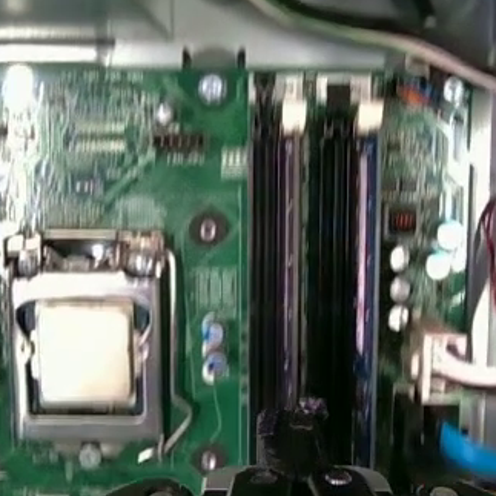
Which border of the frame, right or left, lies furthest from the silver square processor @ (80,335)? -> right
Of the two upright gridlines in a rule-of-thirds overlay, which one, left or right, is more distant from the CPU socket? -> right
